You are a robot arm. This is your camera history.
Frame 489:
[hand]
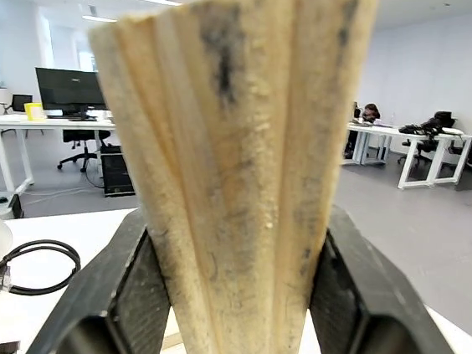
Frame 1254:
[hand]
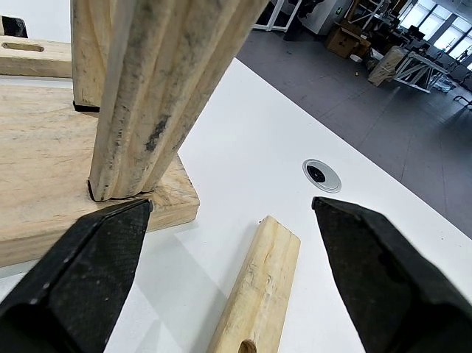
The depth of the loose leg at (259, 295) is 0.15 m.
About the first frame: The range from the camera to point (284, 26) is 0.06 m.
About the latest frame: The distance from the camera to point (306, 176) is 0.30 m.
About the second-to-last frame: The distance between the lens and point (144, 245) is 0.06 m.
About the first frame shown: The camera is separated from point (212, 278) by 0.07 m.
